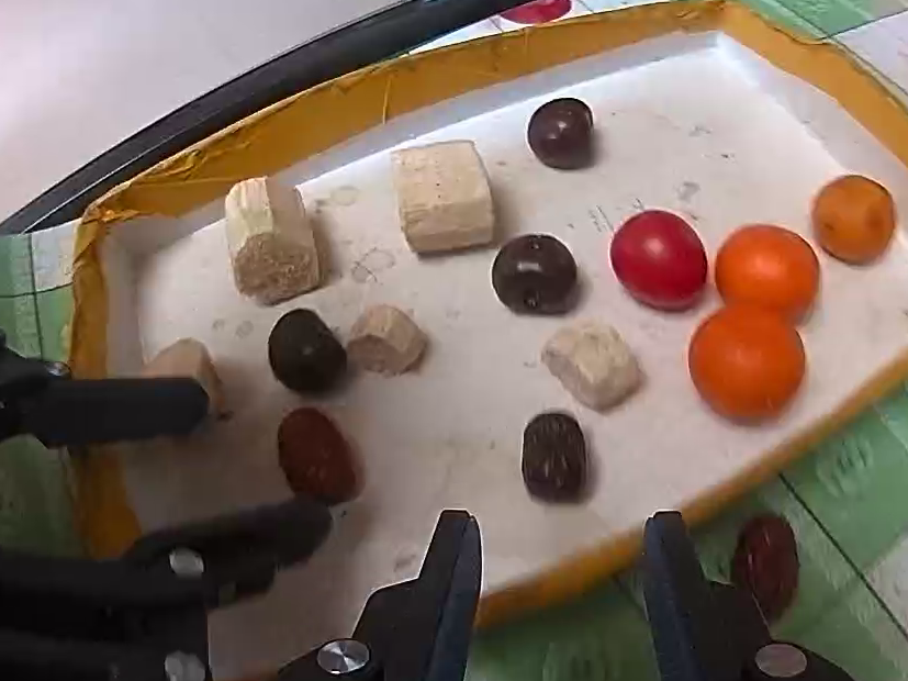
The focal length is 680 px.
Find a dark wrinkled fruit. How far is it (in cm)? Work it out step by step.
Pixel: (556, 454)
Edges: (555, 412), (555, 501)
Span in pixels = 501 - 412 = 89 px
Actual span ≈ 2.5 cm
Depth = focal length * actual span / span in pixels = 680 * 2.5 / 89 = 19.1 cm
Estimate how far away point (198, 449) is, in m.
0.194
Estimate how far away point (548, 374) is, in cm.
21.2
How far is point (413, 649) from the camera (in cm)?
8.4
